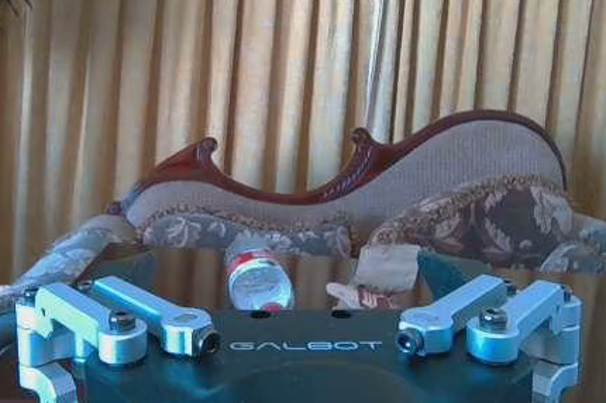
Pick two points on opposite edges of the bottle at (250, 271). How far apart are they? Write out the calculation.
True size: about 6.3 cm
Edge pixels: (227, 271), (283, 271)
Size in pixels = 283 - 227 = 56 px
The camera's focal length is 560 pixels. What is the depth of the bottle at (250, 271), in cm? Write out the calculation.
Depth = focal length * true size / size in pixels = 560 * 6.3 / 56 = 63.0 cm
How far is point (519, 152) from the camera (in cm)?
202.0
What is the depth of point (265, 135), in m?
2.560
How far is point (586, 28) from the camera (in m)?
2.652
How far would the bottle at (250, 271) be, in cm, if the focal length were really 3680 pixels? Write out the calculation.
Depth = focal length * true size / size in pixels = 3680 * 6.3 / 56 = 414.0 cm
